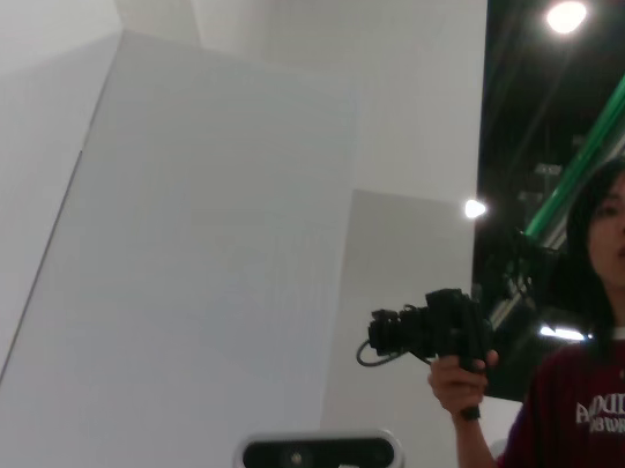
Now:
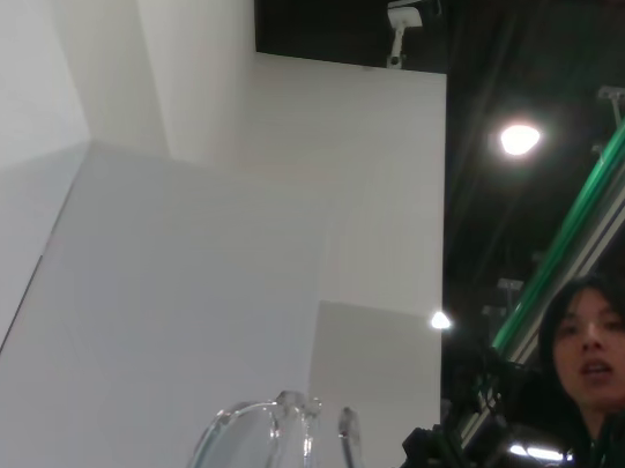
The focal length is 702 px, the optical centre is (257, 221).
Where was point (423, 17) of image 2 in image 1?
out of view
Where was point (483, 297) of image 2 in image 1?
[520, 183]
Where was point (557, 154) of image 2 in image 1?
[604, 32]
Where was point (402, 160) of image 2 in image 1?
[440, 42]
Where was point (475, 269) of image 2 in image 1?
[513, 155]
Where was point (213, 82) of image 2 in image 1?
out of view
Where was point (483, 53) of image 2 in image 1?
out of view
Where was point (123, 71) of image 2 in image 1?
out of view
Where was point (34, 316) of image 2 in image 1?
[77, 207]
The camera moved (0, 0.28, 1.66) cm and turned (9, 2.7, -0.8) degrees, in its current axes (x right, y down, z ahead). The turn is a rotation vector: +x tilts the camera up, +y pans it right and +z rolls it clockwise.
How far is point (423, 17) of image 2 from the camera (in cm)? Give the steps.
Match in image 1: out of view, so can't triangulate
Depth by eye ≈ 249.9 cm
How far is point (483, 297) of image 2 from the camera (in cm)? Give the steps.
Match in image 1: (520, 183)
Lens distortion: small
Without the rotation = (520, 183) rotated by (-9, -2.7, 0.8) degrees = (484, 297)
Parallax in x = 484 − 483 = 1 px, too small to triangulate
Depth by eye ≈ 510.1 cm
